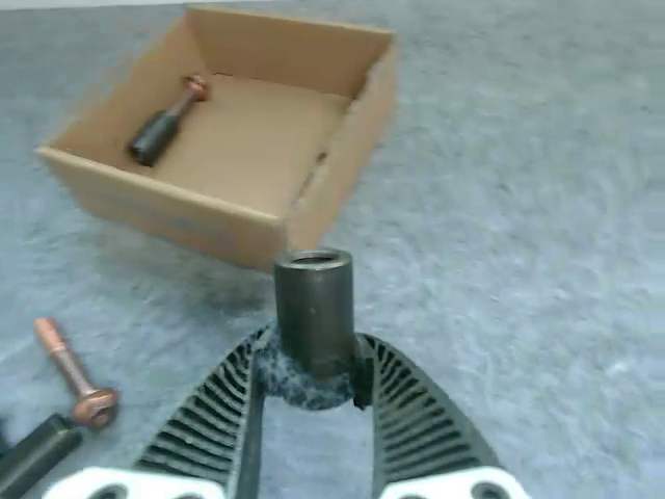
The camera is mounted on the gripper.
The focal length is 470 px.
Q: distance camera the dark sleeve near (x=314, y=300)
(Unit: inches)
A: 4.0 in
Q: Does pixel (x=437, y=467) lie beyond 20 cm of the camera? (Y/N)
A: N
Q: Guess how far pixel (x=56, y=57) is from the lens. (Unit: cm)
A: 40.3 cm
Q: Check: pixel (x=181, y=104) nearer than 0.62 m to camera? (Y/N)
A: Y
